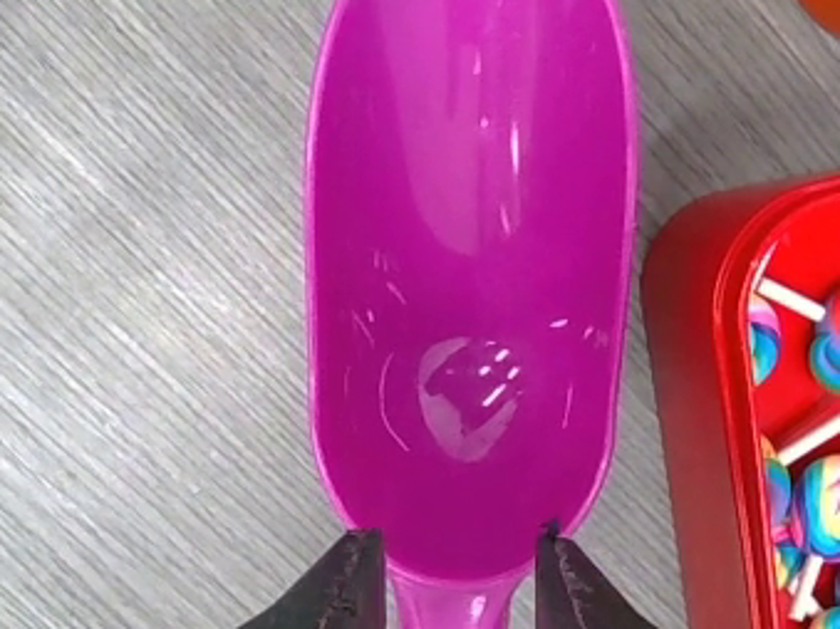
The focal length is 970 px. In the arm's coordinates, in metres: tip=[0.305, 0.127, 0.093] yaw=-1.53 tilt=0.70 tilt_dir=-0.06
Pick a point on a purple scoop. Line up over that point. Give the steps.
Purple scoop: pixel (469, 120)
Where the gripper would land: (445, 506)
Error right in the image ≈ 0.003 m
Error up in the image ≈ 0.071 m
Image right, in the arm's axes = (cos(yaw), sin(yaw)) = (cos(-1.53), sin(-1.53)) = (0.041, -0.999)
Image up, in the arm's axes = (-sin(yaw), cos(yaw)) = (0.999, 0.041)
Move = error right × image right + error up × image up = 0.003 × (0.041, -0.999) + 0.071 × (0.999, 0.041) = (0.071, 0.000) m
New position = tip + move = (0.305, 0.127) + (0.071, 0.000) = (0.376, 0.127) m
Length of the move = √(0.071² + 0.000²) = 0.071 m
Lined up before the move (within 0.02 m)? 0.071 ≥ 0.02, so no
